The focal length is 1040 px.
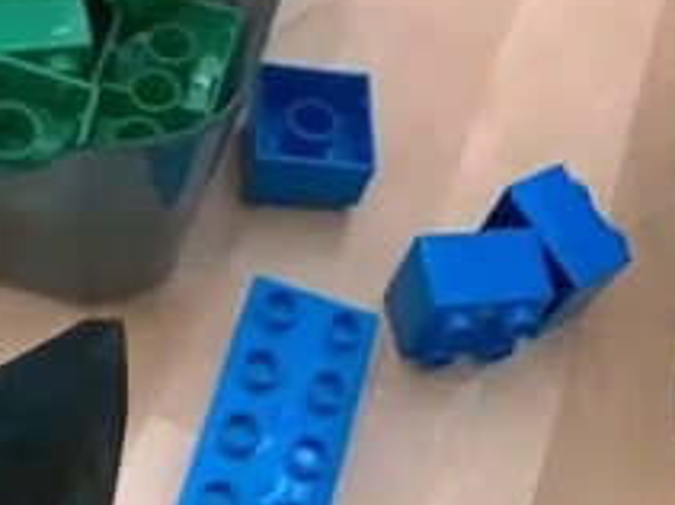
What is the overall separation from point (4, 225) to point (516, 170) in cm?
15.3

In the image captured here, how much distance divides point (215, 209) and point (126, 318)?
41 mm

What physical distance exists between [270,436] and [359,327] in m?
0.035

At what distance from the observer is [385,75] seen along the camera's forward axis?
31.7 cm

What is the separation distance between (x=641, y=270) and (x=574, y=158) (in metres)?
0.040

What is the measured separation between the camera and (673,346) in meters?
0.292

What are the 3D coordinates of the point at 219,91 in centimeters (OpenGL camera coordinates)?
(-3.1, 4.2, -26.5)

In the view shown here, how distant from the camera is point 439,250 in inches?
10.00

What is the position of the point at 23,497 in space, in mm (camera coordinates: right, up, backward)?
(-23, -18, -77)

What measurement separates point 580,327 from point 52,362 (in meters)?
0.217

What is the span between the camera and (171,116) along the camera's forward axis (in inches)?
10.15

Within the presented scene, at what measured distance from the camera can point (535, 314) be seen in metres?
0.260

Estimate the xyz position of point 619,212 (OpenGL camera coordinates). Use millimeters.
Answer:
(84, 12, -311)

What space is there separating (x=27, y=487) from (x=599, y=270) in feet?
0.671

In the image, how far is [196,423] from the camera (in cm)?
25.1

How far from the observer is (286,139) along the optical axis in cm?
27.6

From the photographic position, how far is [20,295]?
255 millimetres

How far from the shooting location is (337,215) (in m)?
0.289
